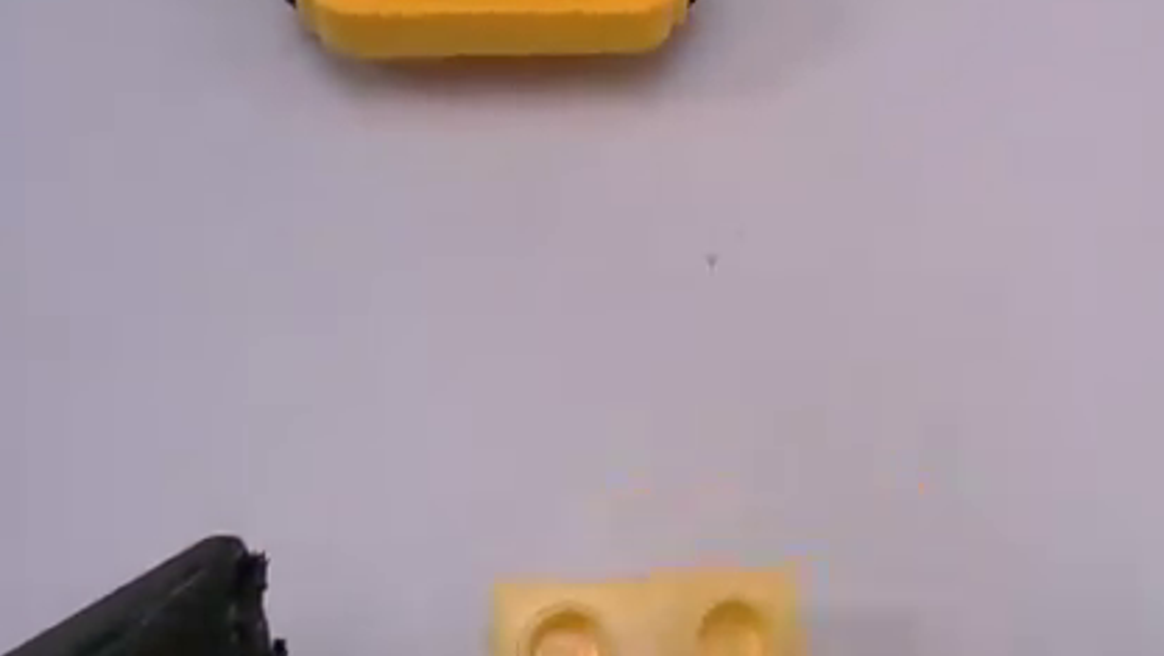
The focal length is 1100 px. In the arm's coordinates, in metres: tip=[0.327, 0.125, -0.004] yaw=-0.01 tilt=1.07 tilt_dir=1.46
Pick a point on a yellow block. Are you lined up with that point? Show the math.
Yellow block: at (651, 643)
Where the gripper would land if lowered vertically: (723, 638)
Error right in the image: about -0.007 m
Error up in the image: about 0.000 m
Image right, in the arm's axes = (cos(yaw), sin(yaw)) = (cos(-0.01), sin(-0.01)) = (1.000, -0.010)
Image up, in the arm's axes = (-sin(yaw), cos(yaw)) = (0.010, 1.000)
Move = error right * image right + error up * image up = -0.007 * (1.000, -0.010) + 0.000 * (0.010, 1.000) = (-0.007, 0.000) m
Target = tip + move = (0.327, 0.125) + (-0.007, 0.000) = (0.320, 0.125) m
Distance to move = sqrt((-0.007)^2 + 0.000^2) = 0.007 m
Lined up (within 0.02 m)? 0.007 < 0.02, so yes
